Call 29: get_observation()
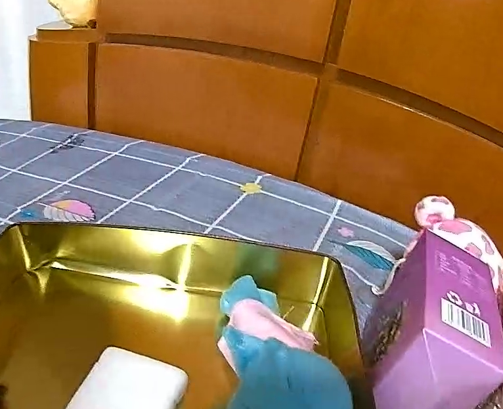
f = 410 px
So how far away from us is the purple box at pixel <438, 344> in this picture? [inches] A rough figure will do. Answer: 7 inches
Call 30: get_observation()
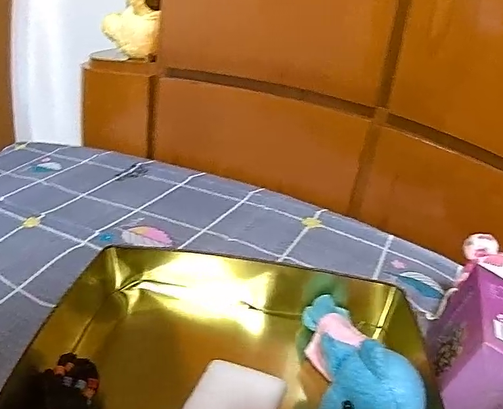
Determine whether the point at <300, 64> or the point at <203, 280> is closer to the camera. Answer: the point at <203, 280>
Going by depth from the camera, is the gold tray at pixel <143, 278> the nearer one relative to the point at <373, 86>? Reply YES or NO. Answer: YES
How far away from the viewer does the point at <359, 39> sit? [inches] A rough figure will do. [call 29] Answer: 19 inches
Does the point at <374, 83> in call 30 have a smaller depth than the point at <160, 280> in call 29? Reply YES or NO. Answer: NO
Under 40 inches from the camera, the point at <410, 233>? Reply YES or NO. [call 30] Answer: YES
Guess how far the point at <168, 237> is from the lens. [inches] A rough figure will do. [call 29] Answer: 12 inches
